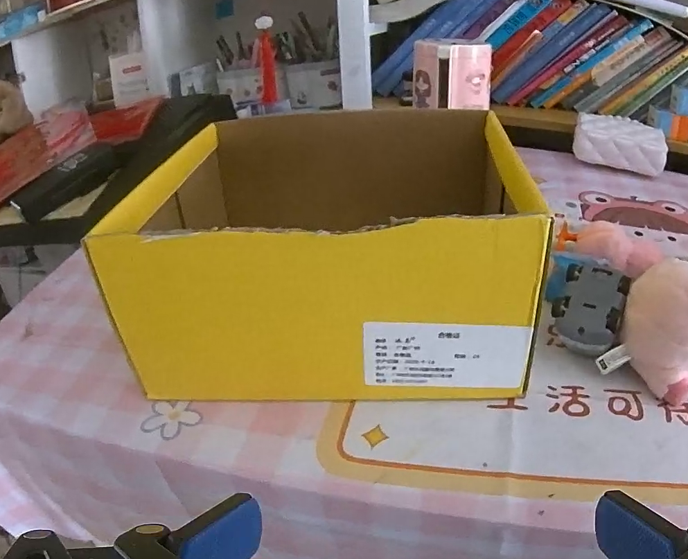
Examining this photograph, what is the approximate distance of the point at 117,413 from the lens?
308mm

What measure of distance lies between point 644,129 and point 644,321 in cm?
45.7

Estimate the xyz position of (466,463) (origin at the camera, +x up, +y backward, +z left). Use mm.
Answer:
(-94, -249, -62)

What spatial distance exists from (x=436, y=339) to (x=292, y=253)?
87 mm

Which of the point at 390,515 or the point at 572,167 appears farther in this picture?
the point at 572,167

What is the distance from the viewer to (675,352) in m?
0.251

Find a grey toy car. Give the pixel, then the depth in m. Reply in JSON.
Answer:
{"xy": [592, 310], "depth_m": 0.290}

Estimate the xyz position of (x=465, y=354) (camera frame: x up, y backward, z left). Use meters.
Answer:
(-0.040, -0.269, -0.065)

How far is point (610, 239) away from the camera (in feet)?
1.098

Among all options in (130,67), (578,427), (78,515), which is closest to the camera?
(578,427)

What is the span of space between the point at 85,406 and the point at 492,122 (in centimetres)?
35.8

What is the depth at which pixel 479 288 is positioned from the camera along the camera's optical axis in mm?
245

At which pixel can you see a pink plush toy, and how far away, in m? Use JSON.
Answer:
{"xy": [685, 324], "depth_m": 0.244}

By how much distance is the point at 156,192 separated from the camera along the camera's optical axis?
328mm

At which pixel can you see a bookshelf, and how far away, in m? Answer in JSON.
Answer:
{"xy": [602, 54], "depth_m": 0.655}

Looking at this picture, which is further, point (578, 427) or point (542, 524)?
point (578, 427)

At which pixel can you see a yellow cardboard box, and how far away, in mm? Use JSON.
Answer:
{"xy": [316, 310], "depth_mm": 263}

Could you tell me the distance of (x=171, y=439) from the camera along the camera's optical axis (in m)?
0.285

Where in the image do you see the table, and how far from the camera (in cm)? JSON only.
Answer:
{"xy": [498, 518], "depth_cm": 21.9}

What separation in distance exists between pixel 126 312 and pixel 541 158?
556 millimetres

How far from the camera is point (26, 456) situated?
1.160 feet

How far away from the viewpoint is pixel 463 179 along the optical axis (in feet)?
1.444
